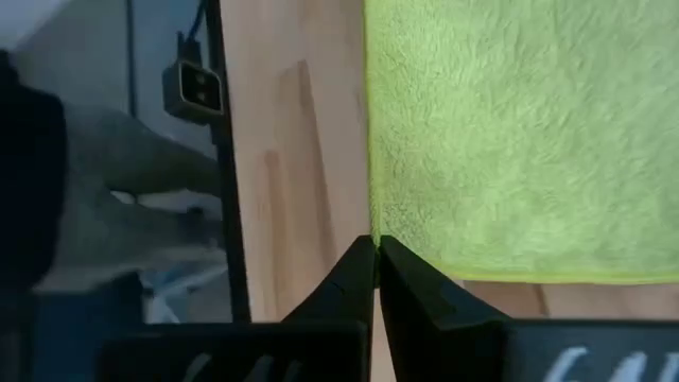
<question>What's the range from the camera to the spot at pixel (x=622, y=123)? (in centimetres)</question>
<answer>18.0 centimeters.</answer>
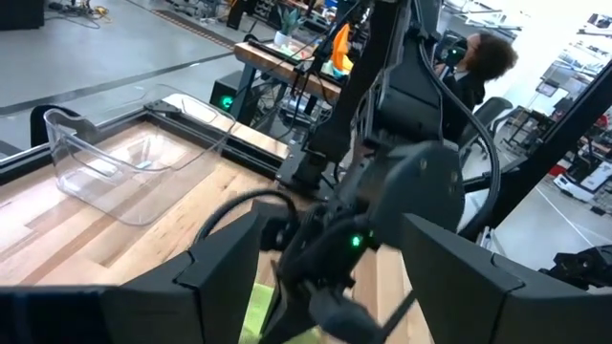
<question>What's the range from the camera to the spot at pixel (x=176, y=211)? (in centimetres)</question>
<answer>47.8 centimeters.</answer>
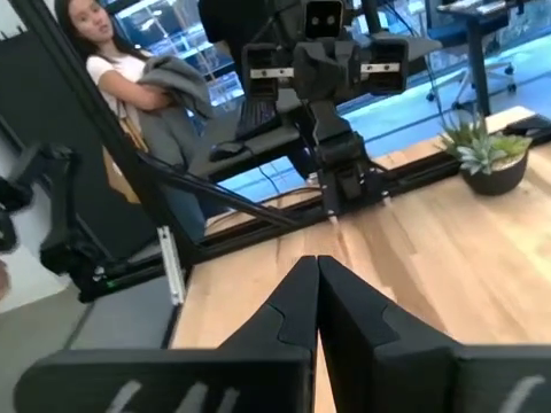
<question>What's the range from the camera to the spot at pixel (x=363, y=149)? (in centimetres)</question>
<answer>67.6 centimeters.</answer>
